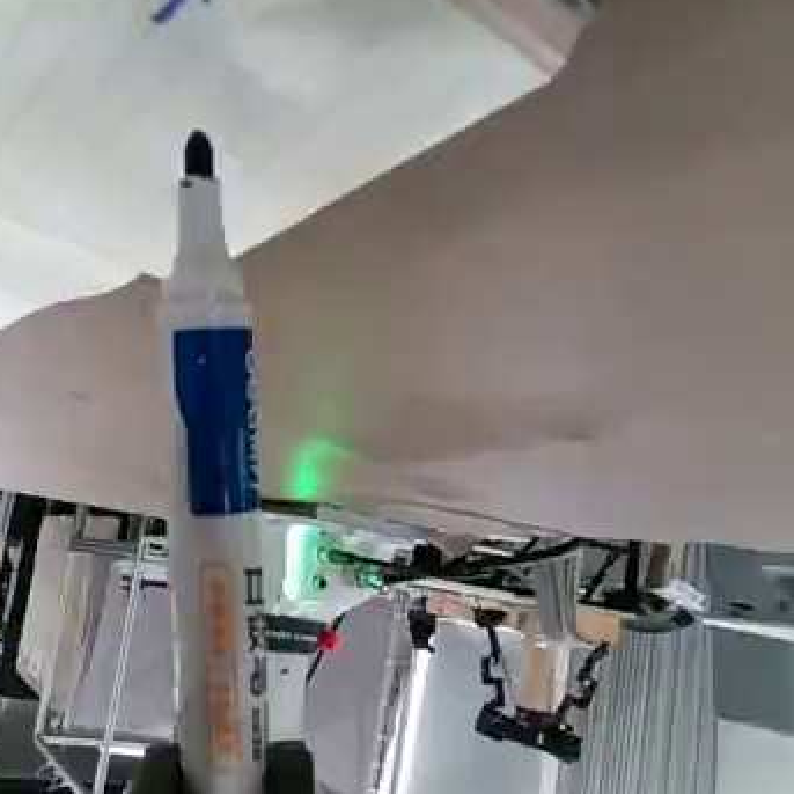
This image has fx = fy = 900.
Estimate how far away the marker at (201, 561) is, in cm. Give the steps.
True size ≈ 1.4 cm
Opposite edges: (170, 562), (260, 560)
Apparent size = sqrt((260 - 170)^2 + (562 - 560)^2) = 90 px
Depth = focal length * true size / apparent size = 900 * 1.4 / 90 = 14.0 cm
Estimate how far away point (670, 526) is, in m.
0.611
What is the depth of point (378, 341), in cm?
31.7
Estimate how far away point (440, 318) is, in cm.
28.1
